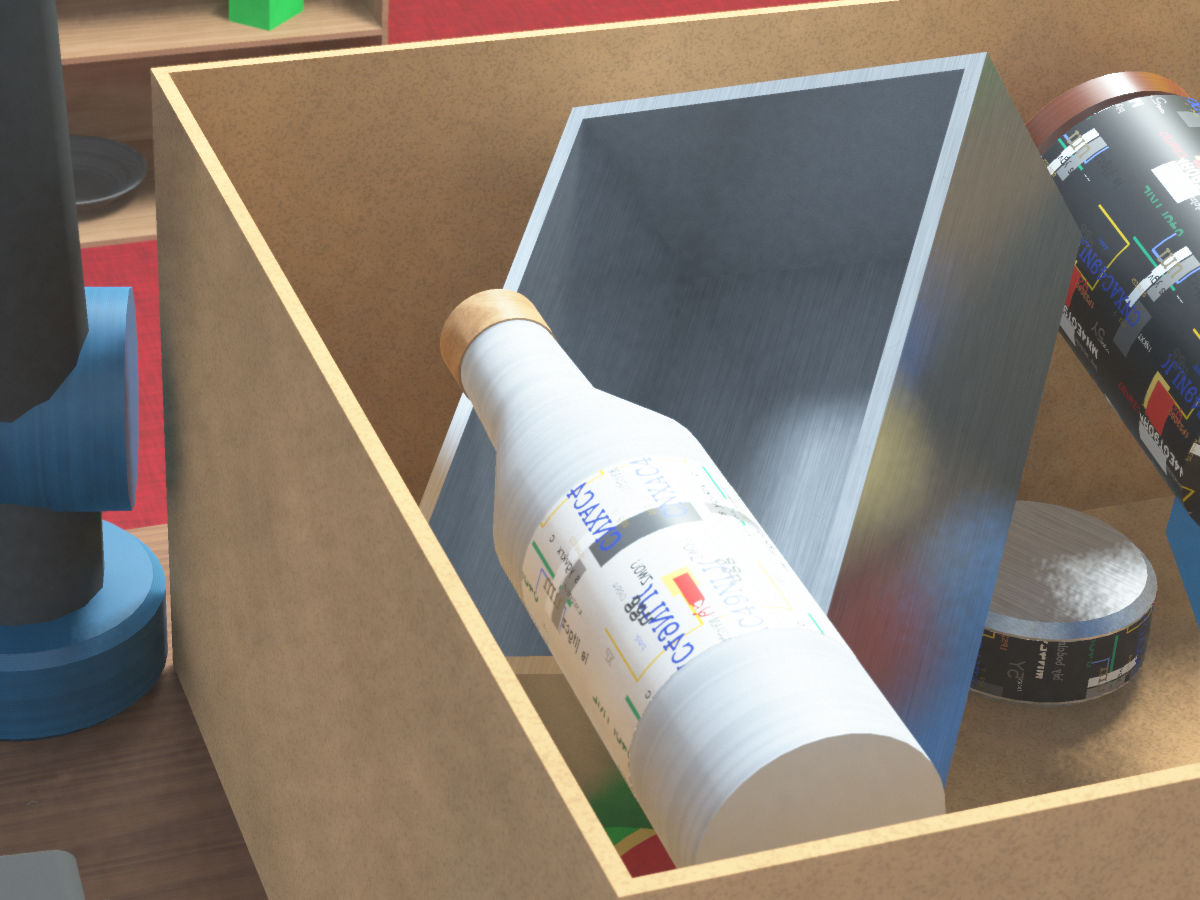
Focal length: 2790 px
The bottle at (675, 611) lies at roughly 637 millimeters from the camera.
As for point (470, 282) and point (146, 382), the farther away is point (146, 382).
The can at (1064, 611) lies at roughly 942 millimeters from the camera.
The depth of point (777, 701) is 605 millimeters.
Point (671, 186) is at a depth of 871 millimeters.
Seen from the camera, point (30, 424) lies at a depth of 865 millimeters.
